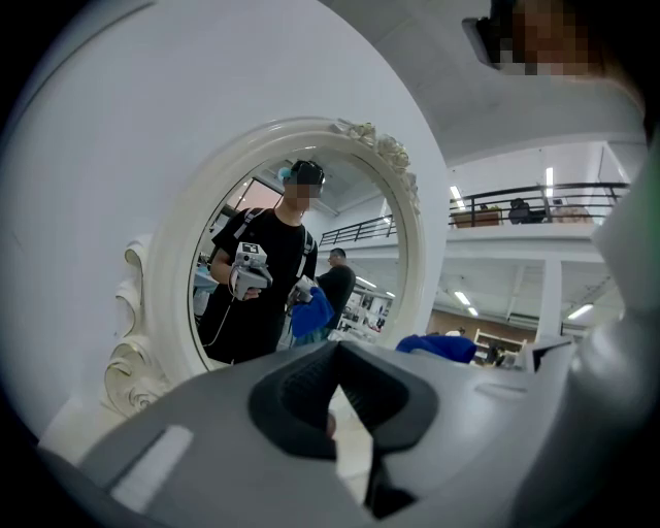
Camera distance of the spot at [329, 154], in cm? Roughly is fine. Tell me briefly.
=> 28 cm or so.
Camera distance of the spot at [248, 160], in cm? Roughly is fine. Tell me briefly.
=> 17 cm or so.
Camera distance of the spot at [299, 359], in cm? Roughly is fine. Tell me briefly.
=> 8 cm or so.
Camera distance of the spot at [308, 121], in cm? Roughly is fine. Tell me briefly.
=> 21 cm or so.
Camera distance of the spot at [457, 289], in cm? Roughly is fine. Tell me briefly.
=> 377 cm or so.
Camera distance of the spot at [202, 171], in cm? Roughly is fine. Tell me briefly.
=> 14 cm or so.
The spot at [459, 207] — depth, in cm? Roughly is fine. Answer in a sentence.
=> The depth is 246 cm.
How far do you reckon the spot at [308, 121] is from the spot at [299, 359], in cm? Roughly is fine. Tell me briefly.
=> Estimated: 32 cm.
